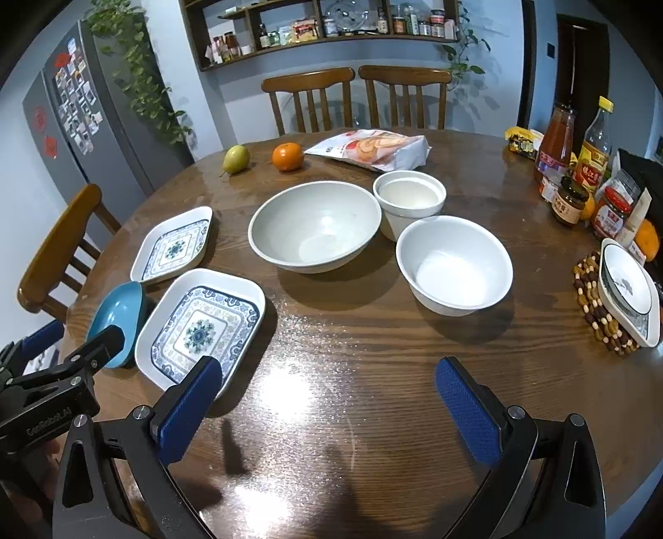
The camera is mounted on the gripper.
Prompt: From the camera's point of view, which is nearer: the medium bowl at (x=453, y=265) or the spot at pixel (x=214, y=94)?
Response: The medium bowl at (x=453, y=265) sits closer.

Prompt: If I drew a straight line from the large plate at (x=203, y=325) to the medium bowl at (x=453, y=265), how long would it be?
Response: Approximately 28.8 cm.

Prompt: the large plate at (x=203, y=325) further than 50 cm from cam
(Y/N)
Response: N.

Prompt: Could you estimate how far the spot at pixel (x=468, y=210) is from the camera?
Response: It's roughly 32.4 cm from the lens.

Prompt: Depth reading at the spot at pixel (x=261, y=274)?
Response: About 29.9 cm from the camera.

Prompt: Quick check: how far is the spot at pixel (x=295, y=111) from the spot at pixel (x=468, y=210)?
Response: Roughly 121.3 cm.

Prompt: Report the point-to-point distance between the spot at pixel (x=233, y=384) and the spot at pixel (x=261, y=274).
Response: About 13.5 cm.

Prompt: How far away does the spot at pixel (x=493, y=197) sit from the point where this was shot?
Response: That's 34.0 cm.

